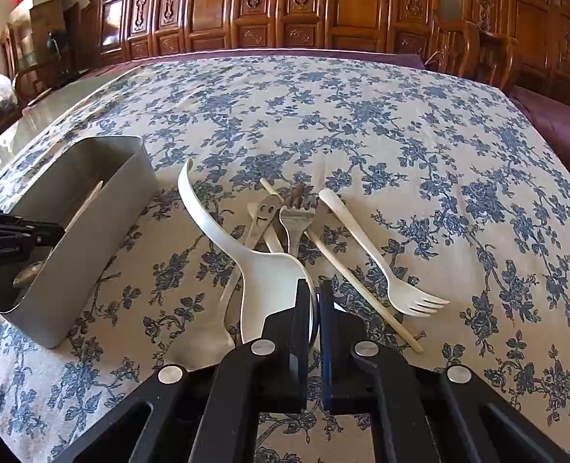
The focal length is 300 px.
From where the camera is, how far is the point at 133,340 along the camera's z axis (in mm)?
178

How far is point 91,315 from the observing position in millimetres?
190

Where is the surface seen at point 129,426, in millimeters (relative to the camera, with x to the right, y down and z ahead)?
(-38, 46, 52)

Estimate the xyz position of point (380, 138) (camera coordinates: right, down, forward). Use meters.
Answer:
(0.115, -0.112, 0.333)

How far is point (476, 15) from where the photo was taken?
80.9 cm

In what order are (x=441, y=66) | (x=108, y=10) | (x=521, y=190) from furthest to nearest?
(x=108, y=10), (x=441, y=66), (x=521, y=190)

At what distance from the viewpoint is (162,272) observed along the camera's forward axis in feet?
0.71

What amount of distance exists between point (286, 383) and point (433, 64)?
1.18 meters

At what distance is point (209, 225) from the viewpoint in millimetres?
162

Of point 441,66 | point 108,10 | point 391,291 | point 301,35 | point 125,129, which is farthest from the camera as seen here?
point 108,10

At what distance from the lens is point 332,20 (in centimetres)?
102.2

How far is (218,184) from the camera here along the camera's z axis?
285mm

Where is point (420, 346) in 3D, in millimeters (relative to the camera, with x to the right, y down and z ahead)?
(82, 73, 161)

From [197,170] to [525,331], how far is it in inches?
13.32

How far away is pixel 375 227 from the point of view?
0.24 m

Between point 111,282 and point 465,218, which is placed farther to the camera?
point 465,218

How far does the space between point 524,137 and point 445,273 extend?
35.7 cm

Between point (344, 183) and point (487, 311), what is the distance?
0.566ft

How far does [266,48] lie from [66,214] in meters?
1.19

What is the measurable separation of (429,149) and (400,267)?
0.611 ft

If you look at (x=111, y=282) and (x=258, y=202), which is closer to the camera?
(x=111, y=282)

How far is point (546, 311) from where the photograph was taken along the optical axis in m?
0.16

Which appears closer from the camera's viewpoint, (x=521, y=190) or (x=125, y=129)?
(x=521, y=190)
